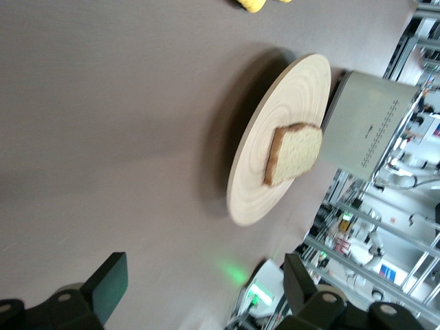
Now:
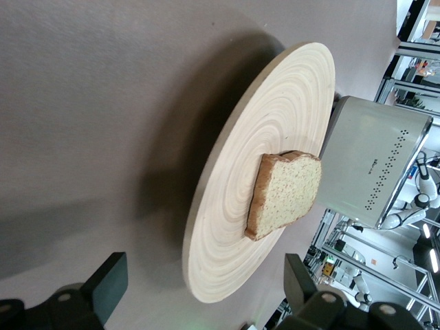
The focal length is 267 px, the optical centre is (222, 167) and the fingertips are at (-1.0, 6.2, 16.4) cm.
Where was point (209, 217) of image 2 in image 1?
[240, 171]
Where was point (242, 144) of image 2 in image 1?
[261, 122]
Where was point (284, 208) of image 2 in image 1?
[292, 165]
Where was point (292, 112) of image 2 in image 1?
[298, 96]
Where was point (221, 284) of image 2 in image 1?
[248, 215]
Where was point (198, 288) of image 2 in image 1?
[233, 215]
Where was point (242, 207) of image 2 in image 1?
[261, 164]
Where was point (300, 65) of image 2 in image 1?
[302, 68]
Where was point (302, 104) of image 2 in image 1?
[306, 90]
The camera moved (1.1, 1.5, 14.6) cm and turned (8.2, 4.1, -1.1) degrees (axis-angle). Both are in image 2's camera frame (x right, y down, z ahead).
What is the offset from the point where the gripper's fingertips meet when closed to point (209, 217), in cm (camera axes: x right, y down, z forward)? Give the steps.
In image 1: (240, 171)
Lens distortion: small, but the parallax is too slight for a reliable depth
Depth by eye ≈ 25.5 cm
Right of the camera = (x - centre x) * depth / focal length = (209 - 222) * 25.5 / 267 = -1.2 cm
Down from the camera = (y - centre y) * depth / focal length = (217 - 167) * 25.5 / 267 = 4.8 cm
Offset = (right, down, depth) - fingertips = (-1.2, 4.8, 25.5) - (-1.0, 6.2, 16.4) = (-0.2, -1.4, 9.1) cm
Would the fingertips close on that exact spot? no
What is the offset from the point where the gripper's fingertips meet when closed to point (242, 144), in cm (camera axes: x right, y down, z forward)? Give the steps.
In image 1: (261, 122)
Lens distortion: small, but the parallax is too slight for a reliable depth
Depth by eye ≈ 26.1 cm
Right of the camera = (x - centre x) * depth / focal length = (242 - 222) * 26.1 / 267 = 2.0 cm
Down from the camera = (y - centre y) * depth / focal length = (144 - 167) * 26.1 / 267 = -2.2 cm
Offset = (right, down, depth) - fingertips = (2.0, -2.2, 26.1) - (-1.0, 6.2, 16.4) = (3.0, -8.4, 9.7) cm
Would the fingertips close on that exact spot? no
